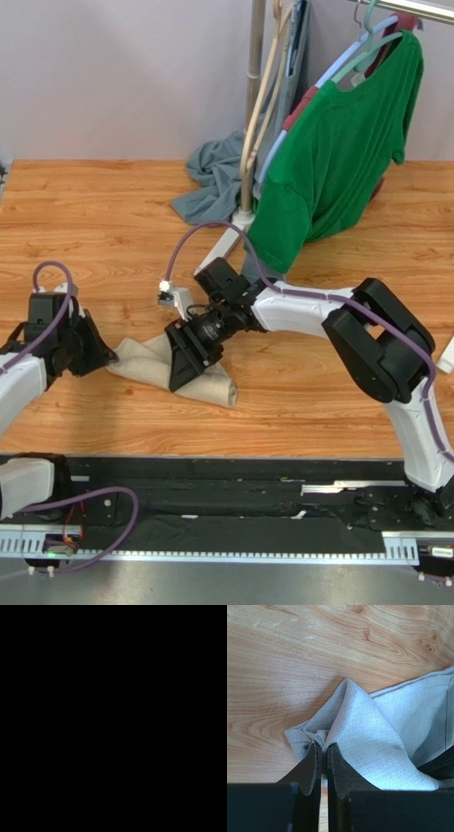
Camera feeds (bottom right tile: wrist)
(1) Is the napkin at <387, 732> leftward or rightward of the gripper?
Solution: right
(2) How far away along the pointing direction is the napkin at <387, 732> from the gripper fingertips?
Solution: about 2.9 centimetres
